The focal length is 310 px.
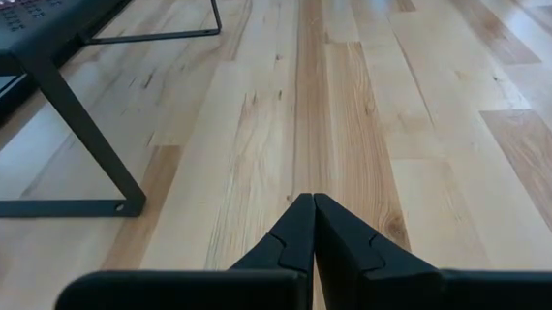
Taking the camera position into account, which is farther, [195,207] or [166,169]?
[166,169]

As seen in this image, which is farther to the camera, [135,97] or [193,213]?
[135,97]

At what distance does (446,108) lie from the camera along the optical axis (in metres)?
0.29

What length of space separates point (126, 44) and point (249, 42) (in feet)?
0.64

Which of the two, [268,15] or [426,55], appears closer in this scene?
[426,55]

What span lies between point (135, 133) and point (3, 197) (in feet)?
0.39

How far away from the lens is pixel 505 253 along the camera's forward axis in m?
0.19

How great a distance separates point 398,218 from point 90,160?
275 millimetres

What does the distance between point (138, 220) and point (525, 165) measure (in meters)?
0.30

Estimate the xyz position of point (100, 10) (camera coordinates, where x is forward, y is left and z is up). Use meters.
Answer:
(0.202, 0.112, 0.093)

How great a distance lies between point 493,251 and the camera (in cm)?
19.2

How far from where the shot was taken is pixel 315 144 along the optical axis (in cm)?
27.8

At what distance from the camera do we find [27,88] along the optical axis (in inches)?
15.68

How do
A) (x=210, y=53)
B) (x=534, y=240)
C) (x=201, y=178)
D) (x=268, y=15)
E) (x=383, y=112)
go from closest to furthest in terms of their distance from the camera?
(x=534, y=240), (x=201, y=178), (x=383, y=112), (x=210, y=53), (x=268, y=15)

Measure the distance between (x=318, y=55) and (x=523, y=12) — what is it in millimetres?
288

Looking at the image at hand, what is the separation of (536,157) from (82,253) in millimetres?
350

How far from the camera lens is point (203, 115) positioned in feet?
1.07

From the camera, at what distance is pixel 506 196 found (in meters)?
0.22

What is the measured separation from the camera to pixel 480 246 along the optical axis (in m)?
0.20

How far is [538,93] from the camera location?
0.949 feet

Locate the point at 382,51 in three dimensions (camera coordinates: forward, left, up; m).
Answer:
(0.376, -0.129, 0.125)

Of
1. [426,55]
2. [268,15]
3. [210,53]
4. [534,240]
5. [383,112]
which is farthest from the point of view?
[268,15]

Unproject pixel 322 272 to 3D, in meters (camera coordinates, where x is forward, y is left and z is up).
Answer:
(0.088, -0.013, -0.033)
